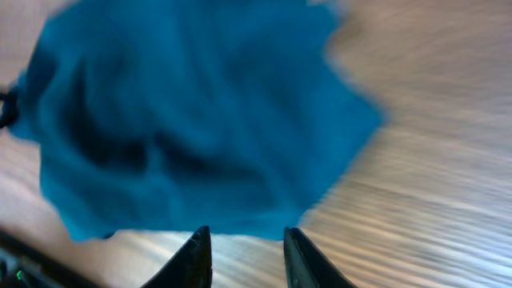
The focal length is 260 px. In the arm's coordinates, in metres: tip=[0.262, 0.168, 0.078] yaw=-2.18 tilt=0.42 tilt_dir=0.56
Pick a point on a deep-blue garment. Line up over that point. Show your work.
Deep-blue garment: at (200, 125)
Spot straight below the gripper: (302, 166)
Error right in the image ≈ -0.071 m
Error up in the image ≈ 0.022 m
Image right, in the arm's axes = (cos(yaw), sin(yaw)) = (cos(-2.18), sin(-2.18)) = (-0.572, -0.820)
Image up, in the arm's axes = (-sin(yaw), cos(yaw)) = (0.820, -0.572)
Move = error right × image right + error up × image up = -0.071 × (-0.572, -0.820) + 0.022 × (0.820, -0.572) = (0.059, 0.046) m
Goal = tip + move = (0.262, 0.168) + (0.059, 0.046) = (0.321, 0.214) m
Length of the move = √(0.059² + 0.046²) = 0.075 m
Lined up before moving (within 0.02 m)? 0.075 ≥ 0.02, so no
